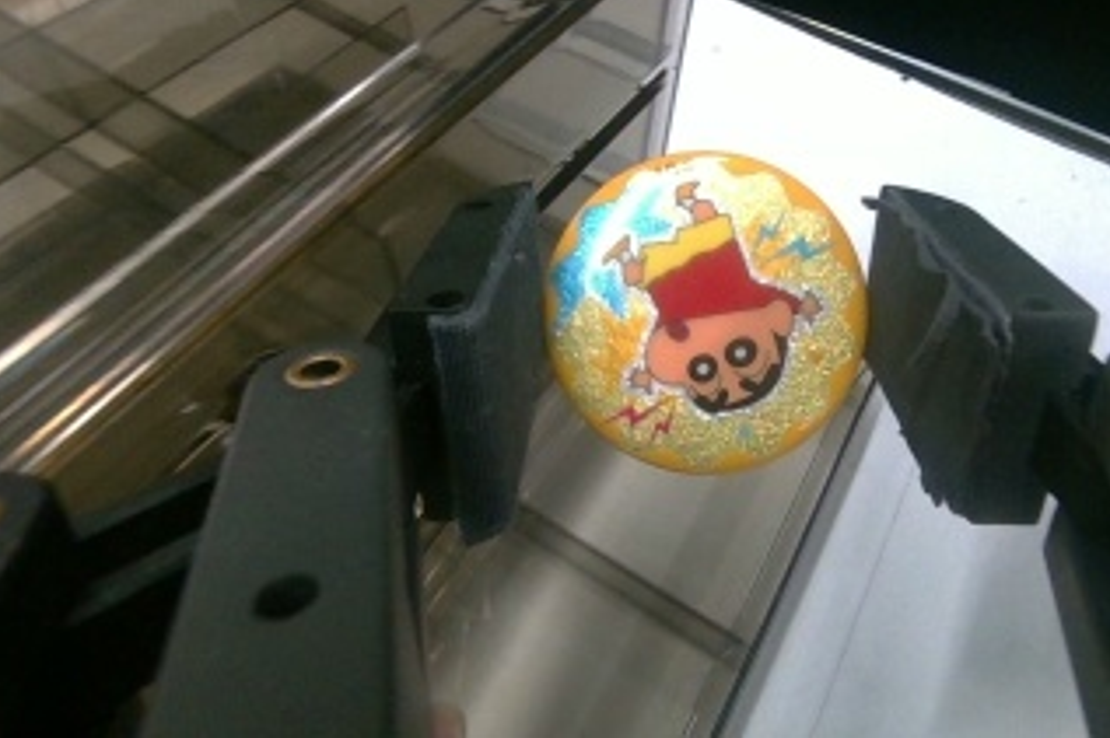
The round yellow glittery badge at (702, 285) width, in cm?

4.1 centimeters

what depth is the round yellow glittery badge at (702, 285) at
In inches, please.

3.6 inches

